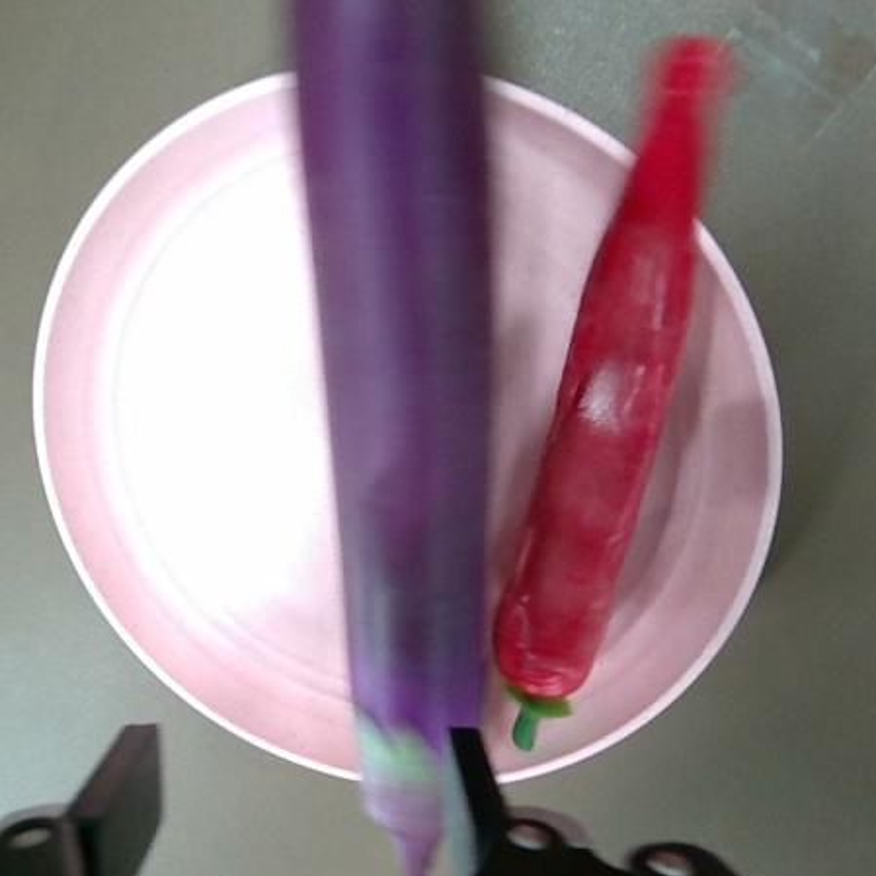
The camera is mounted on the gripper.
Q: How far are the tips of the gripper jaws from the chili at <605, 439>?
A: 99 mm
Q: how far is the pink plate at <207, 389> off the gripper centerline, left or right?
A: Left: 31 mm
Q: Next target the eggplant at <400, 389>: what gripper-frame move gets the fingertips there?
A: Right: 21 mm, up: 81 mm, forward: 0 mm
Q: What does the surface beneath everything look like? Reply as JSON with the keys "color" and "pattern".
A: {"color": "gray", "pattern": "plain"}
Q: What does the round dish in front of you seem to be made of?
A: Probably plastic
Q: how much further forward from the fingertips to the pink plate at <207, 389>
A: 64 mm
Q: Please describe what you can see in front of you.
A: A round pink plate sits on a plain gray surface, with a long purple eggplant and a red chili pepper with a green stem over it. The eggplant looks blurred and extends past the plate at both ends. Parts of your black gripper show along the bottom of the view.
